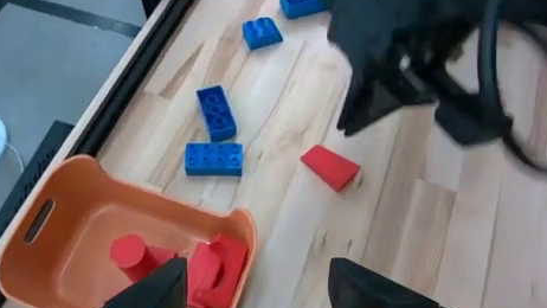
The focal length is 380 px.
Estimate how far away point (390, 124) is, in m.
0.459
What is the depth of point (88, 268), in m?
0.399
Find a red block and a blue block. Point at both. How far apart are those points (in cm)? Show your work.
Red block: at (334, 168), depth ~ 43.0 cm
Blue block: at (213, 158), depth ~ 42.7 cm
Difference across the image ~ 13.6 cm
Depth difference = 43.0 - 42.7 = 0.3 cm
Straight-line distance = sqrt(difference across the image**2 + depth difference**2) = sqrt(13.6**2 + 0.3**2) = 13.6 cm
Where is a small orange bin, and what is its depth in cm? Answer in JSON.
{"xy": [58, 275], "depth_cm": 39.3}
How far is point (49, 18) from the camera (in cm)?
172.0
